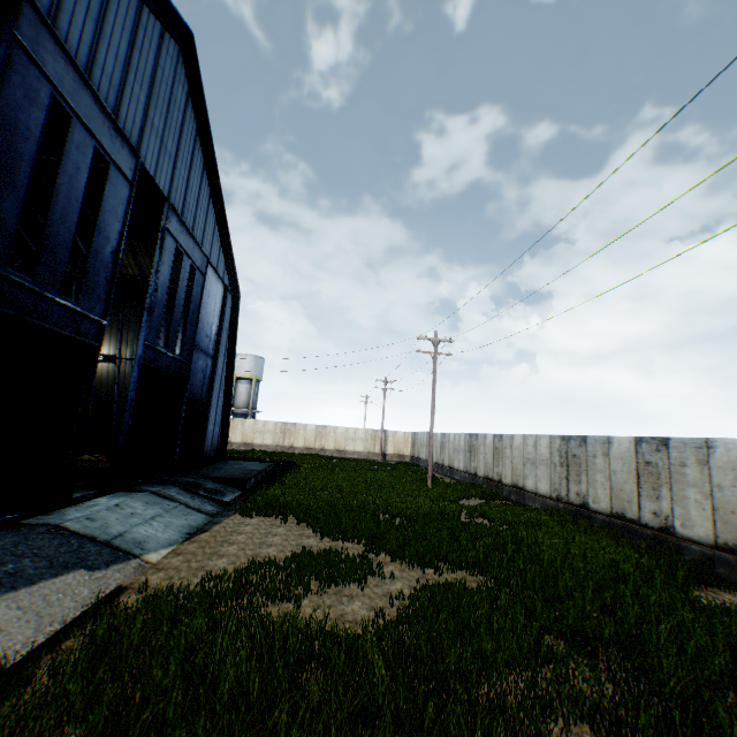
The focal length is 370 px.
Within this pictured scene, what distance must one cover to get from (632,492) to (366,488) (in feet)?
38.5

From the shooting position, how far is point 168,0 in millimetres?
12133

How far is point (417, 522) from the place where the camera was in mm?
13375

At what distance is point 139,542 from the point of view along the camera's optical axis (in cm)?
877

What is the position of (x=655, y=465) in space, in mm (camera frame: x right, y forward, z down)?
(9259, 11875, 3136)

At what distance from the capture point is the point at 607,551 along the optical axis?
1100 cm

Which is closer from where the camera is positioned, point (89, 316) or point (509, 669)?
point (509, 669)

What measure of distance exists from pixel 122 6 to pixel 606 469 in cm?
2153

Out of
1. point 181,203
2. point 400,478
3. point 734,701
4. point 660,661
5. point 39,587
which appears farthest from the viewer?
point 400,478

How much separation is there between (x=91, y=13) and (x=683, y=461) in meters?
20.2

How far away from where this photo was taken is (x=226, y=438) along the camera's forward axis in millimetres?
24812

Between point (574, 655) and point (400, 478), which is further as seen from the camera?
point (400, 478)

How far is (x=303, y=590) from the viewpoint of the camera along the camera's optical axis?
22.7ft

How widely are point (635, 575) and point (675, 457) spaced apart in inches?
162

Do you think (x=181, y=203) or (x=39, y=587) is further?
(x=181, y=203)

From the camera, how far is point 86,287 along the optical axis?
32.3ft

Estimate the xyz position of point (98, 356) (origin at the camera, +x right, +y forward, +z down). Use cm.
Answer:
(-772, 1053, -35)

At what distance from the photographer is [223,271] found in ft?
71.2

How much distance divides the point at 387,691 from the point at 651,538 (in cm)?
1172

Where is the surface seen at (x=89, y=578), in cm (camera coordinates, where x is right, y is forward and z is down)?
(-493, 650, 371)

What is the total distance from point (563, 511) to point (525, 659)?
1153cm

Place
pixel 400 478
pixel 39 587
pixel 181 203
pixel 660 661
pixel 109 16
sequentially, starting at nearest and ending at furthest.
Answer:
pixel 660 661
pixel 39 587
pixel 109 16
pixel 181 203
pixel 400 478

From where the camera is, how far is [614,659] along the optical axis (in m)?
5.54
